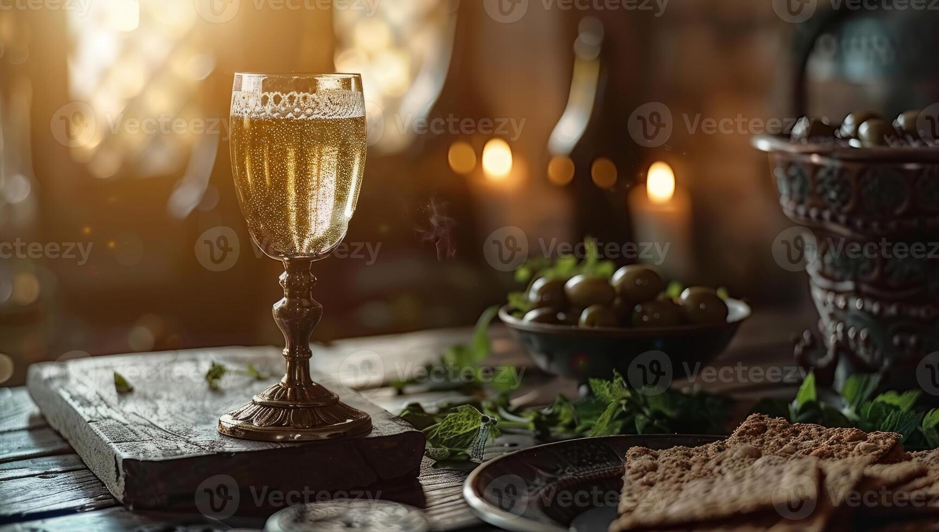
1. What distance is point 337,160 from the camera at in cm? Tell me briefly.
The camera sees point 337,160 at a depth of 80.4cm.
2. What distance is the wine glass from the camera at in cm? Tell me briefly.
The camera sees the wine glass at a depth of 81.0cm.
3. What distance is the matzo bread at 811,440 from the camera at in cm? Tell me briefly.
The camera sees the matzo bread at 811,440 at a depth of 75.6cm.
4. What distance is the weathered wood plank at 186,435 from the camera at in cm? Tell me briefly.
The camera sees the weathered wood plank at 186,435 at a depth of 80.0cm.
